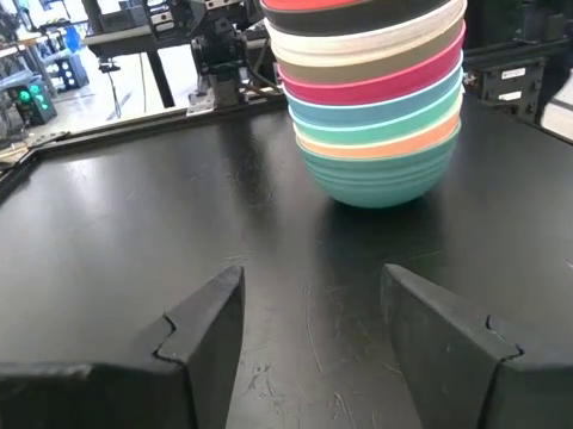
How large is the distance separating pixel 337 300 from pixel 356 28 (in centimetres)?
18.7

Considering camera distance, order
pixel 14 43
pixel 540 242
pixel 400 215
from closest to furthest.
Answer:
1. pixel 540 242
2. pixel 400 215
3. pixel 14 43

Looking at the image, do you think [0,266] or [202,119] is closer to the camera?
[0,266]

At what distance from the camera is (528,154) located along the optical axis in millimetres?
419

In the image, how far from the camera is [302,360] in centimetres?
24.8

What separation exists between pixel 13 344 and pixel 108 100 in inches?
202.88

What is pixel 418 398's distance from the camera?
0.282 ft

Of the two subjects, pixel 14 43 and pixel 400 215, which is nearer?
pixel 400 215

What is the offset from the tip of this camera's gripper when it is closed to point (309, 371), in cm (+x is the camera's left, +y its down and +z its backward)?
(-0.6, 7.8, -13.1)

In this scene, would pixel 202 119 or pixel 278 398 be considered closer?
pixel 278 398

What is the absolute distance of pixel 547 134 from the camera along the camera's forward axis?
44.8 centimetres

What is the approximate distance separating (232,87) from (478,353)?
70.3cm

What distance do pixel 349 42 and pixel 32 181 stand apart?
57.0cm

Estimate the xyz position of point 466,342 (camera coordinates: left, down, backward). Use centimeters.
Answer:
(-3.1, 2.2, -6.6)

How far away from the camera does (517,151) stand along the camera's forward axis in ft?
1.395

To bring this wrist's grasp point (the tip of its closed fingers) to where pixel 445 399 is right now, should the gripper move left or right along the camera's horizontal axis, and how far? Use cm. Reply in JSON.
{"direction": "right", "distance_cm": 2.2}

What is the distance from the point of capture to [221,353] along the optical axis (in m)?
0.077

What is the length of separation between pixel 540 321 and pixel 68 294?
37.2 centimetres

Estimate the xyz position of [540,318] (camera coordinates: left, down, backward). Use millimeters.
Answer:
(-161, 66, -245)

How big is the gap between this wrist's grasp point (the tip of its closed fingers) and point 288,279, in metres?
0.209

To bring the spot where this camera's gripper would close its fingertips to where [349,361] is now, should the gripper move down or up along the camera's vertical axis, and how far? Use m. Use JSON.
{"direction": "down", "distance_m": 0.072}

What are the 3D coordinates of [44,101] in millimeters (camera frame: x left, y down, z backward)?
(2998, -1400, -4710)

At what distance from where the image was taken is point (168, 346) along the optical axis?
62 mm

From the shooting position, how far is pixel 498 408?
0.059 metres

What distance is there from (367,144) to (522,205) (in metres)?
0.164

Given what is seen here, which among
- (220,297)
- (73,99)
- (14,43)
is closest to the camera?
(220,297)

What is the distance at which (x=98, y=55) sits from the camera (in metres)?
1.185
